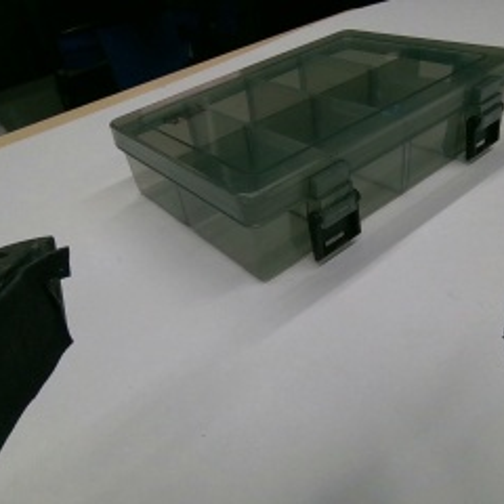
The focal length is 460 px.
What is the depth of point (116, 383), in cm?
17.2
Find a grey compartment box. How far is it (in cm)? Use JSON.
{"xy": [278, 173], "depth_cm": 18.7}
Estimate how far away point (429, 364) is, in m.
0.159
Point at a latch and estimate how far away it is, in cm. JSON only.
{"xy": [332, 204], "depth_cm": 19.3}
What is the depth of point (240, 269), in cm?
21.5
